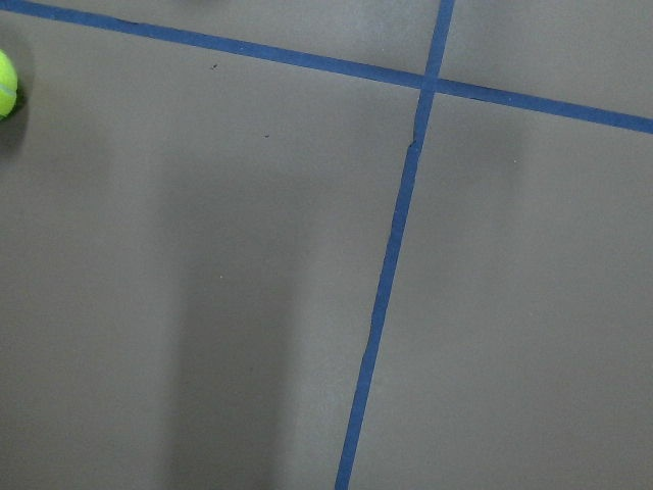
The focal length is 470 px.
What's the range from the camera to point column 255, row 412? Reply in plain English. Close to 0.364 m.
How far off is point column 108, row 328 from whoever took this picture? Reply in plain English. It's about 0.367 m away.
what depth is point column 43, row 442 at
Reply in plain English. Around 0.375 m.
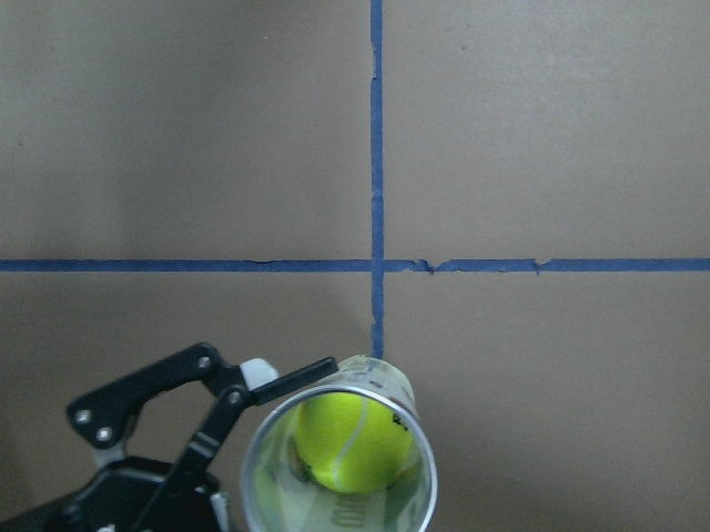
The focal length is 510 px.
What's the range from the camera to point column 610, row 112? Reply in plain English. Close to 0.418 m.
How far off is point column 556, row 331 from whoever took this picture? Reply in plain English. It's about 0.401 m away.
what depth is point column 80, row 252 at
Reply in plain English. Around 0.443 m.
